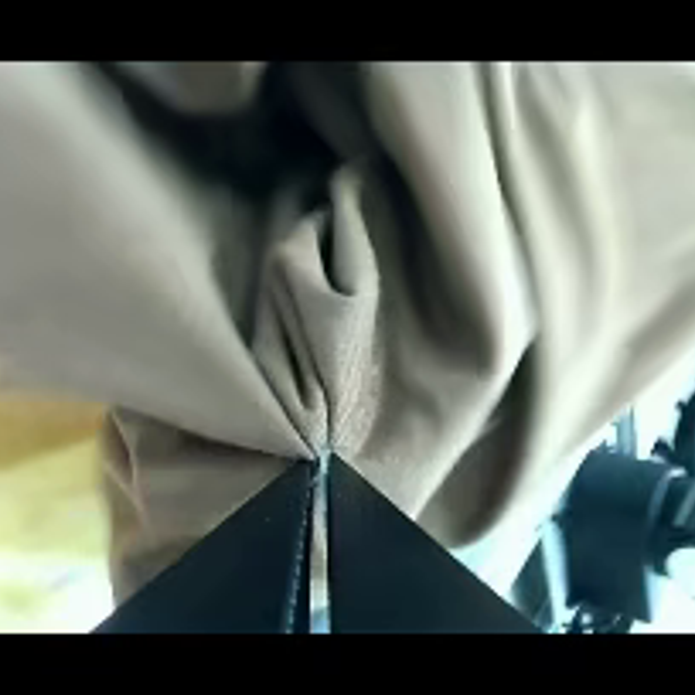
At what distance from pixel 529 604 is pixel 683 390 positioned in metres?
0.441

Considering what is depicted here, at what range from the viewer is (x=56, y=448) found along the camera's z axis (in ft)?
1.056

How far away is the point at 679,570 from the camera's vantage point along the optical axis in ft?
2.133

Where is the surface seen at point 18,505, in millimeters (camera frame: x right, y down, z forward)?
(-128, 62, 314)

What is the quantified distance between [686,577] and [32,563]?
51.6 cm

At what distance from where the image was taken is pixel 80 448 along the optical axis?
331 millimetres

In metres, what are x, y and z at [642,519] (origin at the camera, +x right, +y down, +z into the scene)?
(0.234, 0.137, 0.656)

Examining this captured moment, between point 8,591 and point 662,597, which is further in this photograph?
point 662,597

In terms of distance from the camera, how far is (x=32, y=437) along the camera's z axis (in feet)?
1.028

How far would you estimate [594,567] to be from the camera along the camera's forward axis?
0.698 metres

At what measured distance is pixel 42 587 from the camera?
0.328m

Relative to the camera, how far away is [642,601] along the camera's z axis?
686 millimetres

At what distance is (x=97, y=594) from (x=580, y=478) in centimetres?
46.5

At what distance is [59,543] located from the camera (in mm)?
331

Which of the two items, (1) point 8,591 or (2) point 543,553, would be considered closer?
(1) point 8,591

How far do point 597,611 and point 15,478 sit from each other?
0.574 metres

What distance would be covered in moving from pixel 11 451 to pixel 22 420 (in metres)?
0.012

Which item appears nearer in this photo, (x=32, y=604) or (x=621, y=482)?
(x=32, y=604)

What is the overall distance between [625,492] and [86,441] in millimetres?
482

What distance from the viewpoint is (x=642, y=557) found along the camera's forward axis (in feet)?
2.175

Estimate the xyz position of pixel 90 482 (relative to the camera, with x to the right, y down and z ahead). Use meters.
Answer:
(-0.108, 0.056, 0.338)
